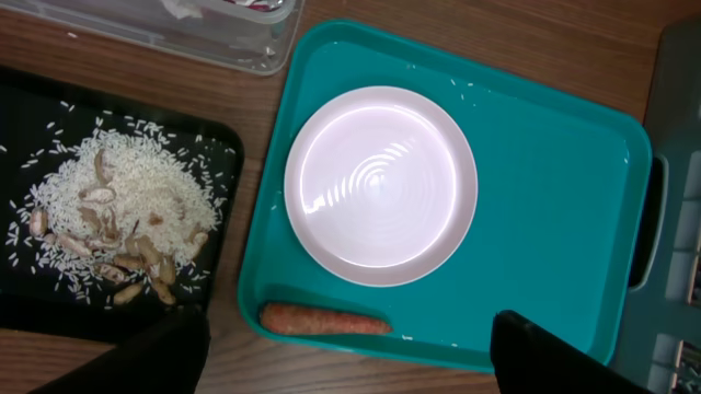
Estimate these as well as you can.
Question: Tell me the distance between the camera and the surface at x=363, y=370. A rough figure will do.
Answer: 35 cm

Question: Could you estimate how much farther the surface at x=496, y=22 is from the camera than the surface at x=222, y=64? A rough figure will do.
Answer: 6 cm

Question: The surface at x=395, y=375 nearer to the lens than the surface at x=160, y=66? Answer yes or no.
Answer: no

Question: Work out how far the surface at x=271, y=48 is from the camera's viewpoint. A rough figure will do.
Answer: 32 cm

Question: is the camera less than 18 cm away from the surface at x=405, y=267
Answer yes or no.
Answer: no

Question: Estimate the distance that separates the surface at x=395, y=375 and the surface at x=496, y=22. A rough figure will do.
Answer: 39 cm

